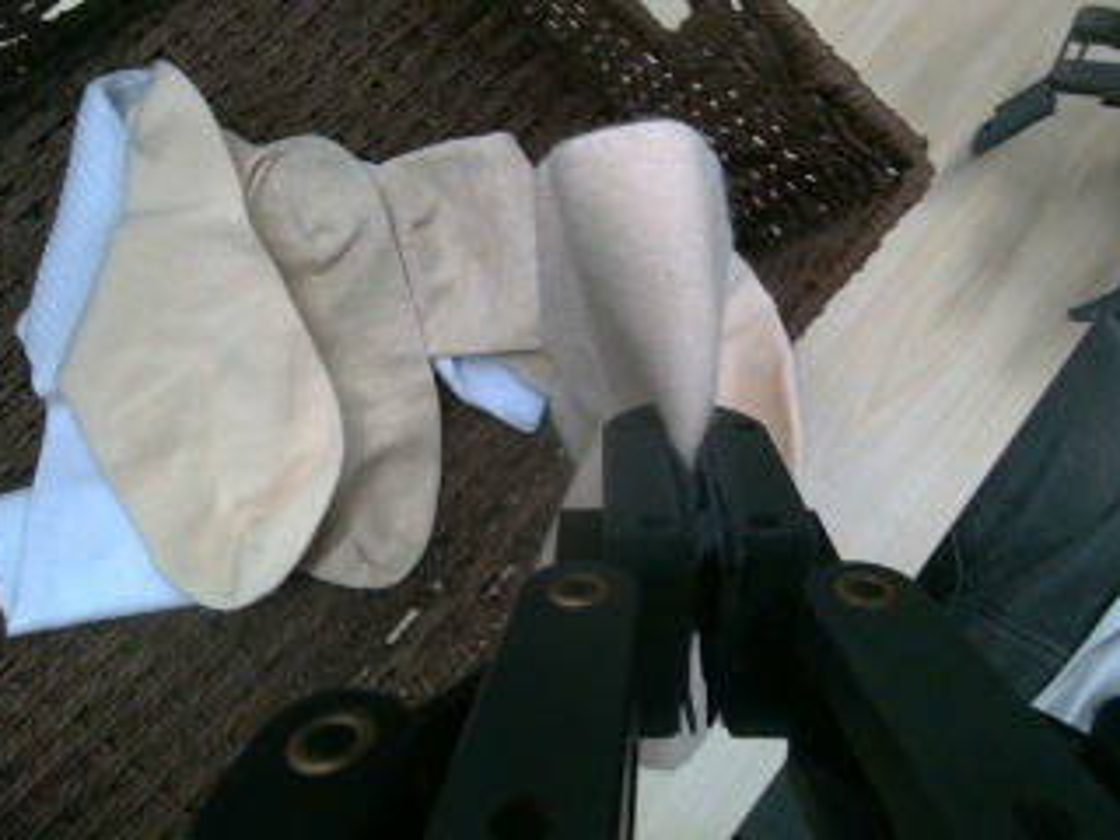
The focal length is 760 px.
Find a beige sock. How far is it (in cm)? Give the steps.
Pixel: (194, 390)
Edge pixels: (64, 394), (288, 295)
Size in pixels = √((288 − 64)² + (394 − 295)²) = 245 px
True size ≈ 7.7 cm
Depth = focal length × true size ÷ size in pixels = 760 × 7.7 ÷ 245 = 23.9 cm
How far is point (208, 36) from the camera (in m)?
0.29
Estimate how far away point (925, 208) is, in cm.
38.4
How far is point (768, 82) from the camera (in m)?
0.25
